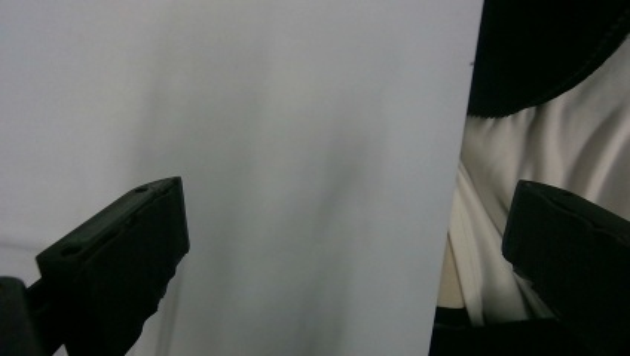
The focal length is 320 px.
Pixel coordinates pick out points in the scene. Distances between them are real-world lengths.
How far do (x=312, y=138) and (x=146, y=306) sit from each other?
135 mm

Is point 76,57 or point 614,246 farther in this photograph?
point 76,57

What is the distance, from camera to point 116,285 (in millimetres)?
64

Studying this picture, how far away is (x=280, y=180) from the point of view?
19.0 cm

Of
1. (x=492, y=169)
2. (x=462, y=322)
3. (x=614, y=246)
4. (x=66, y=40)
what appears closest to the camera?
(x=614, y=246)

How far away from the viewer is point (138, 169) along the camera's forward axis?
18.6cm

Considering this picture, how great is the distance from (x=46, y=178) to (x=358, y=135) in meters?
0.182

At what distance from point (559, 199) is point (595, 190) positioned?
16.4 centimetres

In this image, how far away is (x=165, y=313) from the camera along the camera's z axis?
0.184 m

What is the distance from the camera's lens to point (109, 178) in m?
0.185

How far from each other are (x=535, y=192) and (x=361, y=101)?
5.03 inches

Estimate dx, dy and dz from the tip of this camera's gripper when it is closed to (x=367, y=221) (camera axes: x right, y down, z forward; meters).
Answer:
(0.022, 0.018, 0.079)

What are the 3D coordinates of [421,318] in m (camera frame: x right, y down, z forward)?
(0.064, 0.084, 0.193)

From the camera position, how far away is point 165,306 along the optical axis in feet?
0.604

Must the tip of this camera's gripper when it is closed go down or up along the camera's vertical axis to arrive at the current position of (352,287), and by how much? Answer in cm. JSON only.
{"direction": "down", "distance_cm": 5.7}

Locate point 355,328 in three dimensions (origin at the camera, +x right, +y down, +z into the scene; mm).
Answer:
(24, 89, 191)

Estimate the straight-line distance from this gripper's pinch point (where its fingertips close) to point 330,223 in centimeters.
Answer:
8.0

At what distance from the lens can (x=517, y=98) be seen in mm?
198

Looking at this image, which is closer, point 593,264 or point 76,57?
point 593,264

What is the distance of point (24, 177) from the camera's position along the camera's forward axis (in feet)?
0.599

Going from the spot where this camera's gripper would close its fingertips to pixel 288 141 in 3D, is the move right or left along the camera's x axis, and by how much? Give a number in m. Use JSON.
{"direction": "left", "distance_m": 0.025}

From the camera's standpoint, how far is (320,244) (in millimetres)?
190

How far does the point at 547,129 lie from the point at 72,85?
29.1 centimetres

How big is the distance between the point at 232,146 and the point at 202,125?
2.1 cm

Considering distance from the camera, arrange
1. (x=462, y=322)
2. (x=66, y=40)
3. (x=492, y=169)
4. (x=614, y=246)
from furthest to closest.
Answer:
1. (x=462, y=322)
2. (x=492, y=169)
3. (x=66, y=40)
4. (x=614, y=246)

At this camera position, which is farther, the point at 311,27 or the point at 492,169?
the point at 492,169

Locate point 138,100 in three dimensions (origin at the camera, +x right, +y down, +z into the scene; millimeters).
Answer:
(-103, -46, 187)
